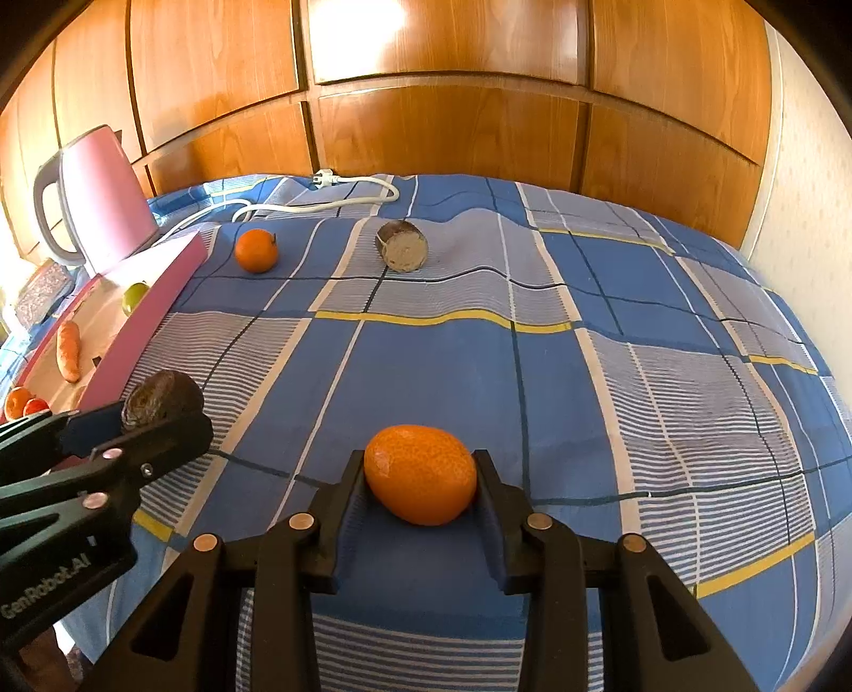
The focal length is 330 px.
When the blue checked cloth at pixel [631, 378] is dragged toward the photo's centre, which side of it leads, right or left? left
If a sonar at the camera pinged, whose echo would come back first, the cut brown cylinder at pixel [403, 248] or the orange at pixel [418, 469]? the orange
